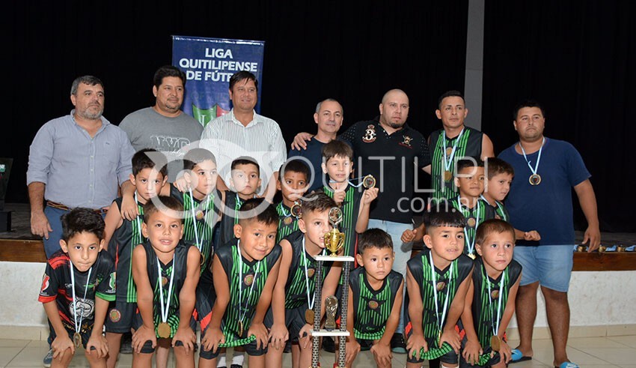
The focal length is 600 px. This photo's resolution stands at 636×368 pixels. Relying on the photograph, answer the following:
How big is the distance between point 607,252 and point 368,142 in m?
2.57

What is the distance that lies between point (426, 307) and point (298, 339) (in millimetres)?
808

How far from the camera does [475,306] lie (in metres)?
3.50

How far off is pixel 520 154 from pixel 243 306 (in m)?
2.34

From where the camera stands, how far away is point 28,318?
15.3 feet

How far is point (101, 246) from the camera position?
127 inches

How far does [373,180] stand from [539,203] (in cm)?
150

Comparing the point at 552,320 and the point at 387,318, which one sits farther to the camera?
the point at 552,320

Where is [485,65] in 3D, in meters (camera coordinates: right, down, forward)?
(2.64, -1.86, 9.39)

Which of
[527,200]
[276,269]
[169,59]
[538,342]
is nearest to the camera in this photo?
[276,269]

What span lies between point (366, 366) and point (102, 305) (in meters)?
1.92

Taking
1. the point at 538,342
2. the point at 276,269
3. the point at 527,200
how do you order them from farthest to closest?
the point at 538,342 > the point at 527,200 > the point at 276,269

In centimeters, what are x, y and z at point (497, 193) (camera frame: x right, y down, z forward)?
(122, 7, 402)

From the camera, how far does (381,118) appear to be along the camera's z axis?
450 cm

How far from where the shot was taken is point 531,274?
4387mm

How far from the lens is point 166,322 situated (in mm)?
3309

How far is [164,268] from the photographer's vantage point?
3262 mm

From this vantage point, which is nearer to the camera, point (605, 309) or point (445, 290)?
point (445, 290)

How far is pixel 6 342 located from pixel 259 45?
13.8 feet

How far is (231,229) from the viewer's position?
3.68 meters

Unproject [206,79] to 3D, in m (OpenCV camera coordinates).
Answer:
(-1.31, -1.22, 6.98)

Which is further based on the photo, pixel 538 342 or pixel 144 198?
pixel 538 342

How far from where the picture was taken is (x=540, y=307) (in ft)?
16.9
